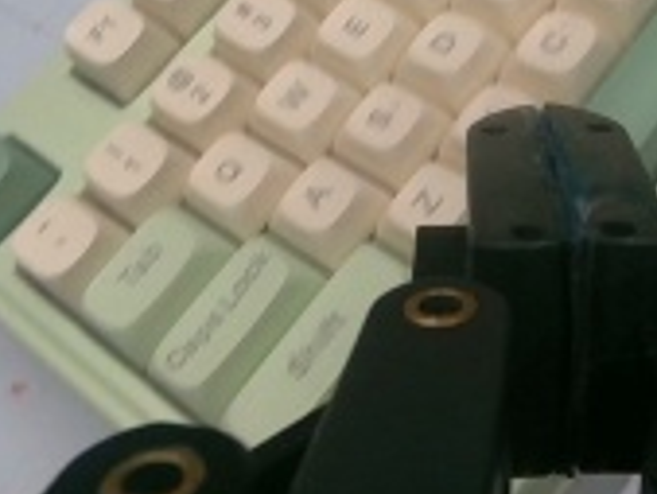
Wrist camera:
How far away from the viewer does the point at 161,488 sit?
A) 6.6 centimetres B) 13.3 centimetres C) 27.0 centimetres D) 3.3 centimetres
A
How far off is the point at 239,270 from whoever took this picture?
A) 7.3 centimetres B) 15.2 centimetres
B
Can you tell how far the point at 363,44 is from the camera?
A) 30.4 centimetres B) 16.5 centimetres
B
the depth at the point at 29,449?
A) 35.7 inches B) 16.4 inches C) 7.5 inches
C
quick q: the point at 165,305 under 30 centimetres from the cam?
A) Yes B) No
A
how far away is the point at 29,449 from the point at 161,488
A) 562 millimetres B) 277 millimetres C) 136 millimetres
C
